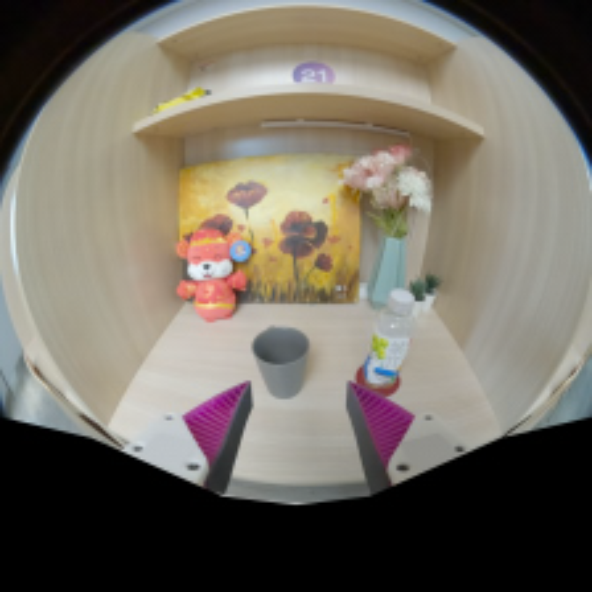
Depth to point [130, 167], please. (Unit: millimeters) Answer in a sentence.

In camera coordinates, point [130, 167] has a depth of 331 millimeters.

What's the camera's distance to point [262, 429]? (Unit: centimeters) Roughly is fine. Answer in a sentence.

The camera sees point [262, 429] at a depth of 32 centimeters.

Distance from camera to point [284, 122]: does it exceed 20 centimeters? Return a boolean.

true

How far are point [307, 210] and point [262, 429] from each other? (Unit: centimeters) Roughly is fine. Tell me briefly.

Straight-line distance, point [307, 210] to point [262, 429]: 49 centimeters.

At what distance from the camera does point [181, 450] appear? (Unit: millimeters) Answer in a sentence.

Point [181, 450] appears at a camera distance of 68 millimeters.

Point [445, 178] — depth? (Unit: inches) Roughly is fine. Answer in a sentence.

The depth of point [445, 178] is 18 inches.

